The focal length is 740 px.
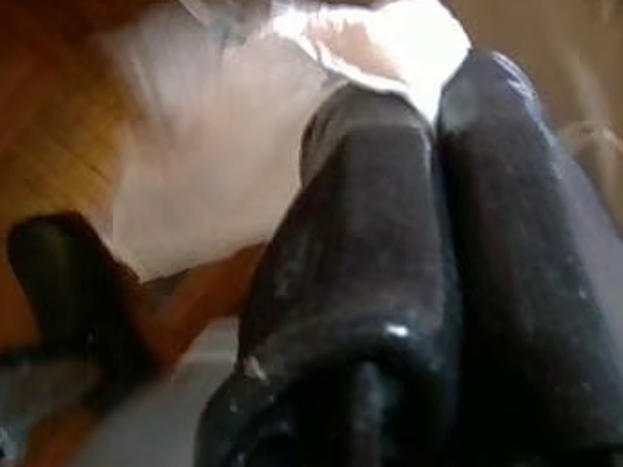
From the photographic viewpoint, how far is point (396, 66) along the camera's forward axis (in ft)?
0.258

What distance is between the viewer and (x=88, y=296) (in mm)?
701

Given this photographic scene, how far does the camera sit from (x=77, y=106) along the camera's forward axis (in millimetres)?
703

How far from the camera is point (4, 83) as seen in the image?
2.322 ft

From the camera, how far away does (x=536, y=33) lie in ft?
0.795

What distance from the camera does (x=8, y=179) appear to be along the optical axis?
2.351 feet

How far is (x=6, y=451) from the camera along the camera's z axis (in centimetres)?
47.0

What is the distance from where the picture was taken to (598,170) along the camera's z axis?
0.835 ft
